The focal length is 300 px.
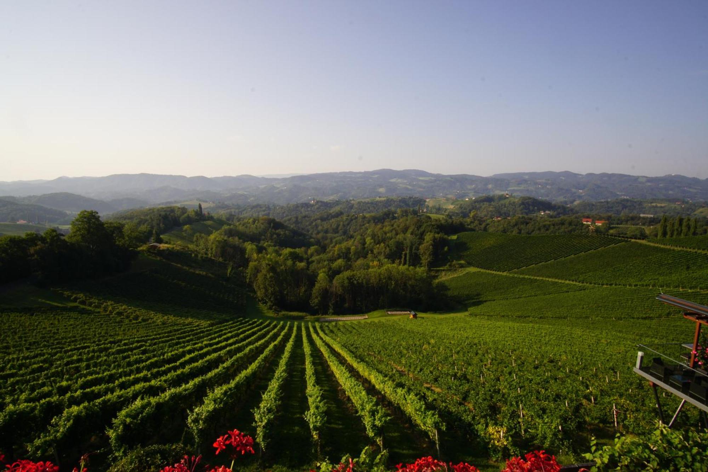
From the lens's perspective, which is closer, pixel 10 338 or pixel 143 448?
pixel 143 448

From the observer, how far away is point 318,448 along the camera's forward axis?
11266 mm

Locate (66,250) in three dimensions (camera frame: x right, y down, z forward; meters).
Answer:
(-49.43, 2.49, 52.19)

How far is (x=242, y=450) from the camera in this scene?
5.90 m

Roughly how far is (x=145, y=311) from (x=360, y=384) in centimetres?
4069

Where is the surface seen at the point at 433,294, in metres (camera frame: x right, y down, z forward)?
(19.83, 14.57, 75.75)

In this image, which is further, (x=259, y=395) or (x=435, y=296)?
(x=435, y=296)

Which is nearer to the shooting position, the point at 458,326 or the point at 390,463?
the point at 390,463

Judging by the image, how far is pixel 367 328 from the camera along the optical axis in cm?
4753

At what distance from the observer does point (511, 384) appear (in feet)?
60.3

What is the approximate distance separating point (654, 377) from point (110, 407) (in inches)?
807

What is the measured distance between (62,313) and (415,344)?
141 ft

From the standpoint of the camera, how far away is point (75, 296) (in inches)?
1762

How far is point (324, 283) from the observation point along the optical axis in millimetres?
75375

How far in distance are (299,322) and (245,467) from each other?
52898 millimetres

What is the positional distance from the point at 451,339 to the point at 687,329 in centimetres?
2808

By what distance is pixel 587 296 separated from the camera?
55.4 m

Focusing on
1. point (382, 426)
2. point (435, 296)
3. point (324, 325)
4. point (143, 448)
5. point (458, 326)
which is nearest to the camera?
point (143, 448)

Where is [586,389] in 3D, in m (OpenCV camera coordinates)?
(13.17, 8.68, 17.19)

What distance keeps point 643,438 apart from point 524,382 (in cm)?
1406

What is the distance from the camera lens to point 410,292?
2987 inches

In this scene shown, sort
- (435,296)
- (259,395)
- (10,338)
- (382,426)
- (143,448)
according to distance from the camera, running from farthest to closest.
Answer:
(435,296) → (10,338) → (259,395) → (382,426) → (143,448)

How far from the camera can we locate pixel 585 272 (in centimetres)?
6931
